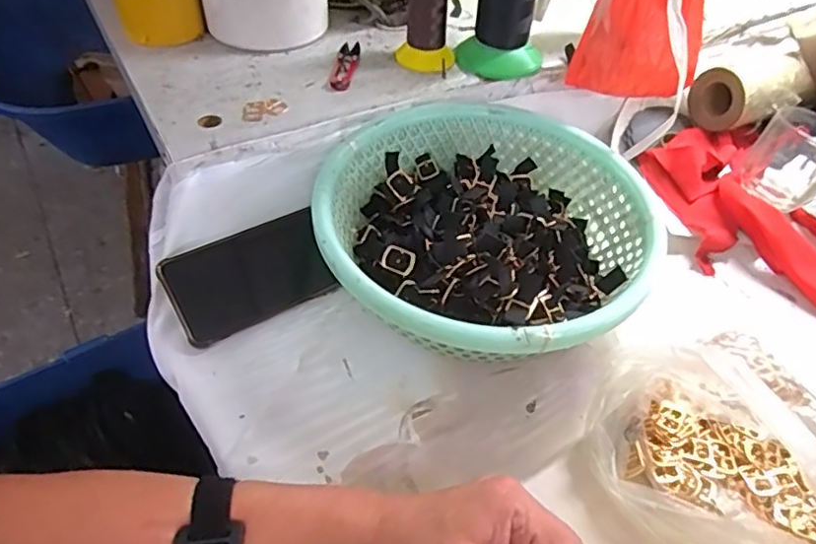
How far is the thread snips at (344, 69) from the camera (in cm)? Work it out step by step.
Edges: (356, 41), (338, 92)
Actual size ≈ 5.3 cm
Apparent size = √((356 − 338)² + (92 − 41)²) = 54 px
Focal length ≈ 610 px
Distance = focal length × actual size / apparent size = 610 × 5.3 / 54 = 59.9 cm
